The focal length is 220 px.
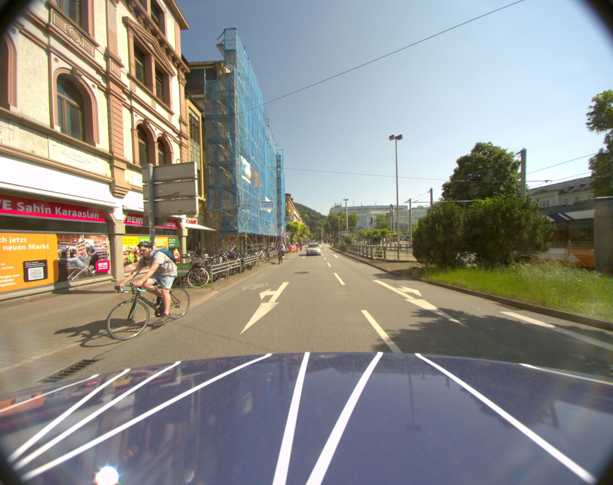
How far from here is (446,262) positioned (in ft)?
30.0

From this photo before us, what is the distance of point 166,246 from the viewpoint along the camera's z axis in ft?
40.6

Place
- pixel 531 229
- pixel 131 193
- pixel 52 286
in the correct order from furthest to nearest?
pixel 131 193 > pixel 531 229 > pixel 52 286

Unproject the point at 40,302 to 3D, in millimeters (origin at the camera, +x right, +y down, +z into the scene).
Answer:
(-8020, 1730, 6464)

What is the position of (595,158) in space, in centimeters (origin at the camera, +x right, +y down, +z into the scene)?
(3346, -1003, 2499)

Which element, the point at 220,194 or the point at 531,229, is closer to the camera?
the point at 531,229

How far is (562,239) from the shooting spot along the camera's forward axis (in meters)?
12.6

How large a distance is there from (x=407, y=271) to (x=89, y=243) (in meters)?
13.6

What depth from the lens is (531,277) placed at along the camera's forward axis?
606cm

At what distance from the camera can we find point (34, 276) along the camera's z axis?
656 centimetres

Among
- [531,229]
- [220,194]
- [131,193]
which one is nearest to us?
[531,229]

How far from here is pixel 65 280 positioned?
24.2 ft

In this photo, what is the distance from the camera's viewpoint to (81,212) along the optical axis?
795 cm

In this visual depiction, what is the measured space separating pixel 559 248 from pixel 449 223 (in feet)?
29.8

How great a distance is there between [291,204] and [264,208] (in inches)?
2107

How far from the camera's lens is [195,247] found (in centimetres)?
1798

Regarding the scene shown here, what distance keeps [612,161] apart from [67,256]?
149ft

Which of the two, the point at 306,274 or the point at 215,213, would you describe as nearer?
the point at 306,274

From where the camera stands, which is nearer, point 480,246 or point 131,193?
point 480,246

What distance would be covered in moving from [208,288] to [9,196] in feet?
18.7

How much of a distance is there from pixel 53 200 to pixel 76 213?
118 centimetres

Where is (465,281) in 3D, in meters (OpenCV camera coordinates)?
(5.18, 1.20, 7.07)

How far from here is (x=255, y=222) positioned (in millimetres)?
23434
